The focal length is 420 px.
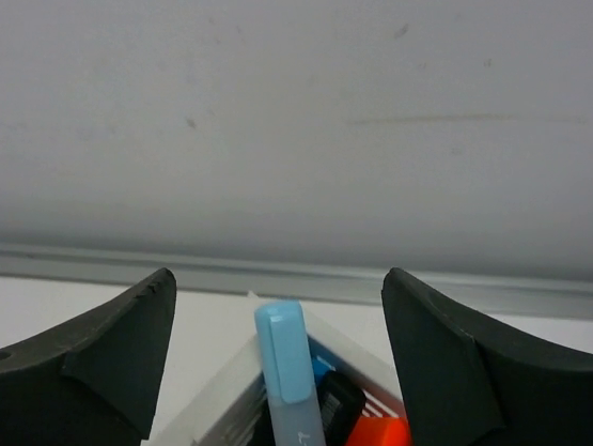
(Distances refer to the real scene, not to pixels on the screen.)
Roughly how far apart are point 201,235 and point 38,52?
217 mm

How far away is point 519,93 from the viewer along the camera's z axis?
303 mm

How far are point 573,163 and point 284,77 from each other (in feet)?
0.782

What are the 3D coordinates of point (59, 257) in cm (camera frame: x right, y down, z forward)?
(-26.2, 3.8, 45.5)

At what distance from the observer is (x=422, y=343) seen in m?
0.110

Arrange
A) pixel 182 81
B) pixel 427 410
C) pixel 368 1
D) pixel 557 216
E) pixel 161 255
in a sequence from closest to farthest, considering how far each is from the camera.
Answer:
pixel 427 410, pixel 368 1, pixel 182 81, pixel 557 216, pixel 161 255

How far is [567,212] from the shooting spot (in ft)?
1.211

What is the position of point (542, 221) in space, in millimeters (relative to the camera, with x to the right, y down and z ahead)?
(220, -1, 378)

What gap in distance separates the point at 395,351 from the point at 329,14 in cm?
23.1

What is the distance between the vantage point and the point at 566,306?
1.275 feet

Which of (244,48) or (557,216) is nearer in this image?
(244,48)

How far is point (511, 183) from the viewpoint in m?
0.356

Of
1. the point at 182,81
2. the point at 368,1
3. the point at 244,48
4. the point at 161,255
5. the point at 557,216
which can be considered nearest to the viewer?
the point at 368,1

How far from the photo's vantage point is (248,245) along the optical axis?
0.442 metres

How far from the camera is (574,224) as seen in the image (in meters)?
0.376

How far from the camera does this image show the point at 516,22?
0.888 feet

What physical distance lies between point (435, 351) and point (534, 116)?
27.9 cm

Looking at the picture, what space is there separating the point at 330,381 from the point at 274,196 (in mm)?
220

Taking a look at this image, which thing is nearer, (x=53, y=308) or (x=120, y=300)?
(x=120, y=300)

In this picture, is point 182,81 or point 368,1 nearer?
point 368,1

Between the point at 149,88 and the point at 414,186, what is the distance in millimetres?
238

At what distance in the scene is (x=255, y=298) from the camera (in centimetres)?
38.6

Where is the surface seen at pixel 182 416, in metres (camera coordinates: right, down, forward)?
(-0.052, 0.087, 0.189)
